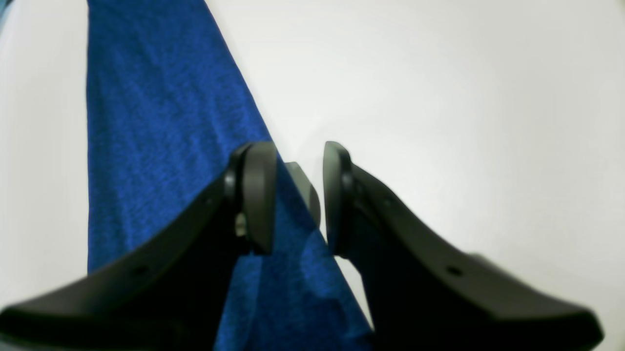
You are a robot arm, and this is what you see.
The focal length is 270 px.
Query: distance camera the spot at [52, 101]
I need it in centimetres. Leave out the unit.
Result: 20.2
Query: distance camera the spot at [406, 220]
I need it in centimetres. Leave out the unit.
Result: 7.1
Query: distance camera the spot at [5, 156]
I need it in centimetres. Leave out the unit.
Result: 20.6
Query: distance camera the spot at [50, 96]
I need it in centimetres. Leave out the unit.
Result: 20.4
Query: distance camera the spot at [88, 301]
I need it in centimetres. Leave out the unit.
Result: 4.4
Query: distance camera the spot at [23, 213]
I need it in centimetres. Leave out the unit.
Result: 18.9
